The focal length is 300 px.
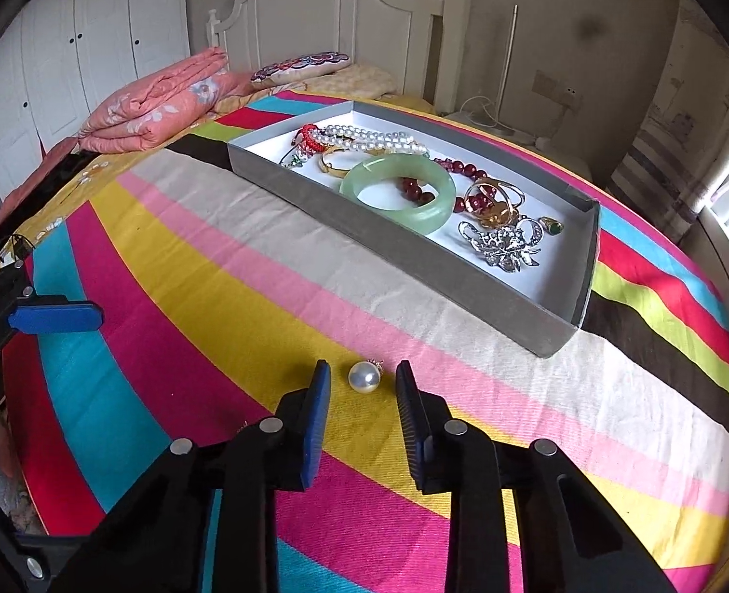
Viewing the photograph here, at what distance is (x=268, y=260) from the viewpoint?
0.18m

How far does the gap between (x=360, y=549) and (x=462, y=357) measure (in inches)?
4.01

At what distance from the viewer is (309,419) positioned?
0.08 meters

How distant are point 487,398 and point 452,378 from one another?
2.0 centimetres

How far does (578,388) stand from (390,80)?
118.6 centimetres

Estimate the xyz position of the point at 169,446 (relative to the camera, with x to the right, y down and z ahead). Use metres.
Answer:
(-0.055, 0.042, 0.062)

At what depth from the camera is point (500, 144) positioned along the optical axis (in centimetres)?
32.1

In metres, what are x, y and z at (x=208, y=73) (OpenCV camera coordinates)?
(-0.636, -0.914, 0.828)

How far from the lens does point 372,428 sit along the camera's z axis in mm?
119

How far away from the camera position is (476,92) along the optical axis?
839 mm

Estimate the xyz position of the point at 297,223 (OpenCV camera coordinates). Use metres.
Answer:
(-0.046, -0.051, 0.199)

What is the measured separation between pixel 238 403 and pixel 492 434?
0.12 meters

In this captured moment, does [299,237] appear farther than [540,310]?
Yes

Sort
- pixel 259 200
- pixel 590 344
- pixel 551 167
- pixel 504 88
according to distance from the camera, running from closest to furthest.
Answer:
pixel 590 344, pixel 259 200, pixel 551 167, pixel 504 88

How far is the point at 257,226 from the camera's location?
0.20 m

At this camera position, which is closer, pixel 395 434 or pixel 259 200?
pixel 395 434

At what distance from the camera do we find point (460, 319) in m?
0.15

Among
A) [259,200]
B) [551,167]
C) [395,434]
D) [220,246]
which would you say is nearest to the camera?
[395,434]

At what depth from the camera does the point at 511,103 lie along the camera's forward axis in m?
0.79

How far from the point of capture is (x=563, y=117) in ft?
2.33

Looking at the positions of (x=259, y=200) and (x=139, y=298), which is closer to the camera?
(x=139, y=298)

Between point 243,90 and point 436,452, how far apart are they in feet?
4.37

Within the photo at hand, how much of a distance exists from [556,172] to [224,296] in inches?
15.10
